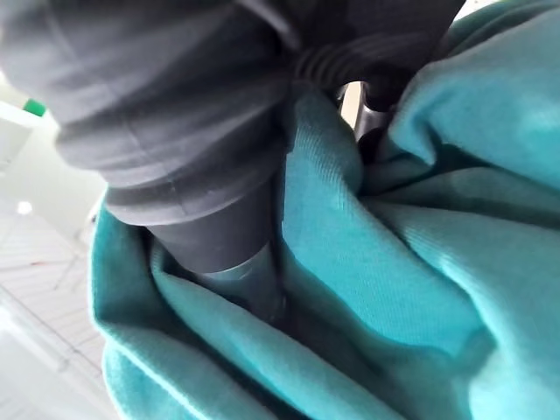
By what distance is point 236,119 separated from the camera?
62mm

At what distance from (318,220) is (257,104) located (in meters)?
0.032

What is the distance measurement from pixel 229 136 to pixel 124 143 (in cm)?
2.2

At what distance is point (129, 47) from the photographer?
0.040 meters

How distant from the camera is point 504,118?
0.064m

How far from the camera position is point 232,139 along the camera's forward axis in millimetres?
63

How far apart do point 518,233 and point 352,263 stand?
0.042 meters

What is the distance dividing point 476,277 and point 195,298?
2.80 inches

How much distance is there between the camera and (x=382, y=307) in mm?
71

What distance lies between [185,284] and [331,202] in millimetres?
43

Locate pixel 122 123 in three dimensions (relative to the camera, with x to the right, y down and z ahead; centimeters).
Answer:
(-2.6, -1.7, 4.6)

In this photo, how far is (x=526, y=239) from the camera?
0.217 feet

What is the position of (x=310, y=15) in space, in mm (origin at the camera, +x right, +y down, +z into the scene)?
(8, -41, 54)

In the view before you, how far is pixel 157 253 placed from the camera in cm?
6.9

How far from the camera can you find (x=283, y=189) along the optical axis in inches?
2.68

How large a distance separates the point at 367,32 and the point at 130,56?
2.05 inches

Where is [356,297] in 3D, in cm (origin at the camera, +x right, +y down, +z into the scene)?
(2.4, 2.2, 7.4)

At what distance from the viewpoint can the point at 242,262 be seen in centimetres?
6.5
